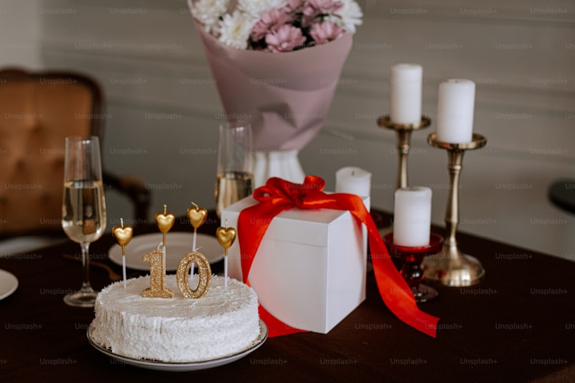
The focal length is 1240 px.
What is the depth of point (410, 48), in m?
2.56
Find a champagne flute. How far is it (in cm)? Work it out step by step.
Pixel: (83, 206)
Edges: (83, 136), (83, 307)
Apparent size = 307 - 136 = 171 px
Physical size ≈ 23.3 cm
Depth = focal length * physical size / apparent size = 1240 * 23.3 / 171 = 169.0 cm
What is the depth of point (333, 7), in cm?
187.4
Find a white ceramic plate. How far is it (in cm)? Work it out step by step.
Pixel: (185, 365)
Edges: (94, 347), (264, 343)
Apparent size = sqrt((264 - 94)^2 + (347 - 343)^2) = 170 px
Physical size ≈ 20.4 cm
Depth = focal length * physical size / apparent size = 1240 * 20.4 / 170 = 148.8 cm
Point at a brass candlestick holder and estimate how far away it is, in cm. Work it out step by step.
Pixel: (449, 253)
Edges: (452, 285), (455, 144)
Apparent size = sqrt((455 - 452)^2 + (285 - 144)^2) = 141 px
Physical size ≈ 21.1 cm
Depth = focal length * physical size / apparent size = 1240 * 21.1 / 141 = 185.6 cm
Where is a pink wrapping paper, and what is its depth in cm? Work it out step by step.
Pixel: (278, 88)
Edges: (215, 81), (333, 96)
Apparent size = sqrt((333 - 215)^2 + (96 - 81)^2) = 119 px
Physical size ≈ 18.2 cm
Depth = focal length * physical size / apparent size = 1240 * 18.2 / 119 = 189.6 cm
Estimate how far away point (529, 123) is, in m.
2.40
